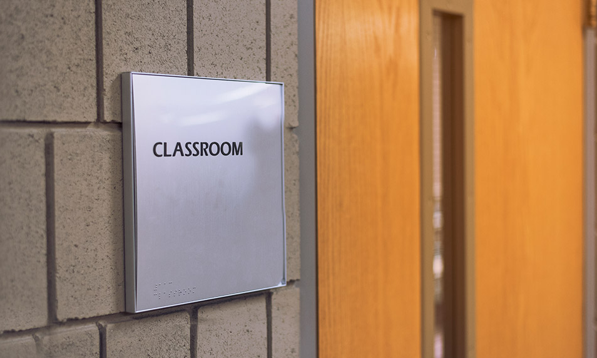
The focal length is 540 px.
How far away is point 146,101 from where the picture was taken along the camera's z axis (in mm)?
846

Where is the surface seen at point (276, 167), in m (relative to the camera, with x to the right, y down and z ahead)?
(-0.04, -0.02, 1.02)

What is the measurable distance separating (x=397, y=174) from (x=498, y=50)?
1.86 feet

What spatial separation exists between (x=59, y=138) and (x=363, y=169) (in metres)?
0.70

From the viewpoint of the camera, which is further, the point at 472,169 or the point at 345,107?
the point at 472,169

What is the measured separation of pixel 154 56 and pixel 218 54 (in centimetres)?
12

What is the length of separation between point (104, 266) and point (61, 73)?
29cm

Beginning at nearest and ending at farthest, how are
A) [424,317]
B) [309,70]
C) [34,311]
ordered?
1. [34,311]
2. [309,70]
3. [424,317]

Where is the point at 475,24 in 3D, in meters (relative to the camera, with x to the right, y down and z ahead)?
(0.50, -0.44, 1.55)

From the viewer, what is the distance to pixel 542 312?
5.85 ft

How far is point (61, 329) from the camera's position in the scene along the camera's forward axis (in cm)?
79

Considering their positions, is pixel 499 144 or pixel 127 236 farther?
pixel 499 144

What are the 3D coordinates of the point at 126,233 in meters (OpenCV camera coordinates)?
(-0.27, 0.09, 0.85)

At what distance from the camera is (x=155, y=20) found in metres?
0.88

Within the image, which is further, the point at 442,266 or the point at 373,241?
the point at 442,266

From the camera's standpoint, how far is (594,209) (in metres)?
1.95

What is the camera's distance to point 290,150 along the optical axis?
42.1 inches

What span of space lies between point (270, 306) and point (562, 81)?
1353mm

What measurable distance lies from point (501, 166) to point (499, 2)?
0.49 meters

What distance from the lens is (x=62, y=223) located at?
0.79 metres

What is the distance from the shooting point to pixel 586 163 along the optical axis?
195cm

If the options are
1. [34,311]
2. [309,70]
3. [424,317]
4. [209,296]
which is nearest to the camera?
[34,311]

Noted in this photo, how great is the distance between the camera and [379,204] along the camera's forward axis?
1.31 m
